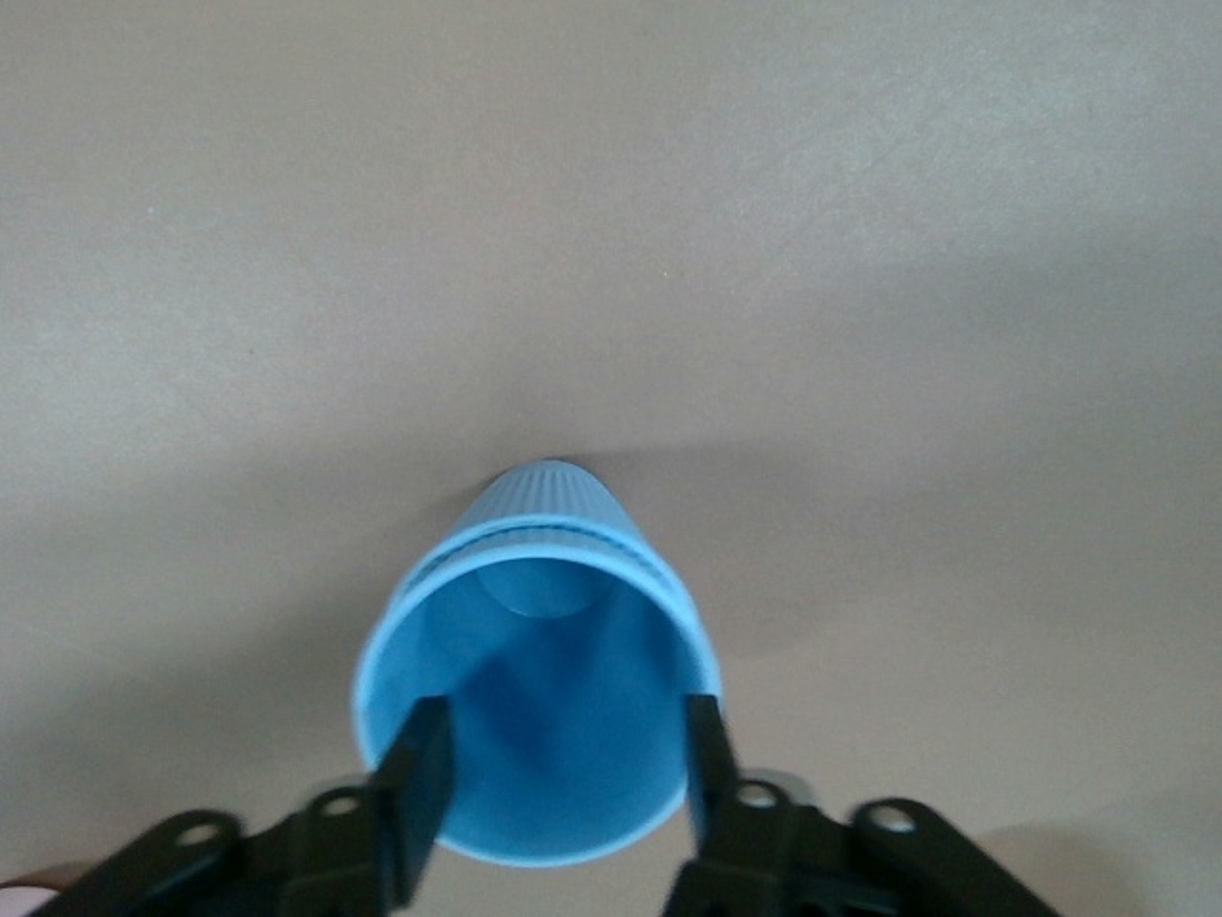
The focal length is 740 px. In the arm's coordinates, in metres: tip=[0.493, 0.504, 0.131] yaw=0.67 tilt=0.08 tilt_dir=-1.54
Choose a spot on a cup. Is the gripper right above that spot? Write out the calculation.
Cup: at (562, 640)
Spot straight below the gripper: (598, 566)
Gap right in the image: about -0.012 m
Gap up in the image: about -0.020 m
Image right, in the arm's axes = (cos(yaw), sin(yaw)) = (cos(0.67), sin(0.67)) = (0.784, 0.621)
Image up, in the arm's axes = (-sin(yaw), cos(yaw)) = (-0.621, 0.784)
Move = gap right * image right + gap up * image up = -0.012 * (0.784, 0.621) + (-0.020) * (-0.621, 0.784) = (0.003, -0.023) m
New position = tip + move = (0.493, 0.504) + (0.003, -0.023) = (0.496, 0.481) m
Distance to move = sqrt(0.003^2 + (-0.023)^2) = 0.023 m
Lined up (within 0.02 m)? 0.023 >= 0.02, so no
